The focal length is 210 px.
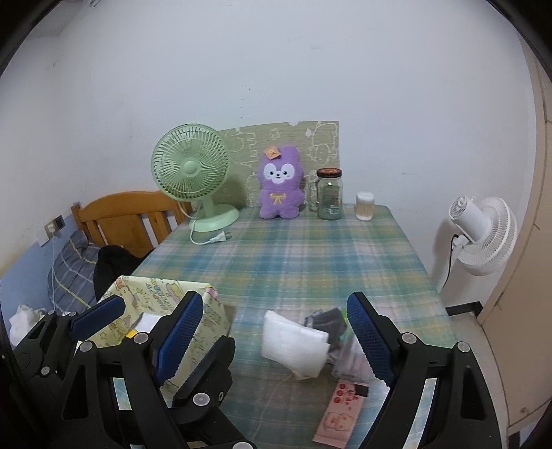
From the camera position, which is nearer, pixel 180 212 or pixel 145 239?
pixel 180 212

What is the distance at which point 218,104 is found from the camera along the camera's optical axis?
22.74 inches

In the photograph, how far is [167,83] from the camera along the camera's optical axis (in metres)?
0.540

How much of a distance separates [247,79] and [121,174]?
2.229ft

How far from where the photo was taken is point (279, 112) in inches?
22.57

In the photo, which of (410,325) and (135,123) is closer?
(410,325)

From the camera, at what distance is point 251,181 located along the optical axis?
707mm

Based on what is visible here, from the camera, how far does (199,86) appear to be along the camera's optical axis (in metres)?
0.546

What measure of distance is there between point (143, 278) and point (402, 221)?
0.797 m

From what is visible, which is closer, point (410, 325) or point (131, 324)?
point (410, 325)

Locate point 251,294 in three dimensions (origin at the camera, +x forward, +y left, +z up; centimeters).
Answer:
(38.8, 4.2, -10.5)

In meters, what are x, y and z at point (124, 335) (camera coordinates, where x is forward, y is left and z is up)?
(0.278, 0.264, -0.172)

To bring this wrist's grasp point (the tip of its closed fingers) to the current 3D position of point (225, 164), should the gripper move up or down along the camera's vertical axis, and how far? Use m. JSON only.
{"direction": "up", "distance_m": 0.231}

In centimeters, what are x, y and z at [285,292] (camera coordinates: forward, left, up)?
(38.3, -2.1, -10.0)

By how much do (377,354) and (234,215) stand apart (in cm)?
64.2

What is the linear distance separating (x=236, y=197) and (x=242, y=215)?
0.095 meters

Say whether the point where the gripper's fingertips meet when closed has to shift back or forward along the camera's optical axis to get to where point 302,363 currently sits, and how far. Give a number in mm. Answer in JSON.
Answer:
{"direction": "forward", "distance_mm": 98}

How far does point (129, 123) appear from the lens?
627 millimetres

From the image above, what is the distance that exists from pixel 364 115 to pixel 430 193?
0.366 metres

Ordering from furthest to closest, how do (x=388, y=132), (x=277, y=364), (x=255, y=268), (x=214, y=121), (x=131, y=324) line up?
(x=214, y=121) → (x=388, y=132) → (x=255, y=268) → (x=131, y=324) → (x=277, y=364)

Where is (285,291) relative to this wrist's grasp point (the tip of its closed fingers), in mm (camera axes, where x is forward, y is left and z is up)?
(255, -20, -63)

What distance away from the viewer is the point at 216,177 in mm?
538

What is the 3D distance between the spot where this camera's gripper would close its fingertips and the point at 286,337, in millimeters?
139

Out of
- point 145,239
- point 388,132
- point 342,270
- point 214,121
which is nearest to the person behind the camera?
point 342,270

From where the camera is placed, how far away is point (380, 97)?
48.9 cm

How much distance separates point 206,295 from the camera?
0.257 meters

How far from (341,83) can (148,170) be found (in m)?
0.779
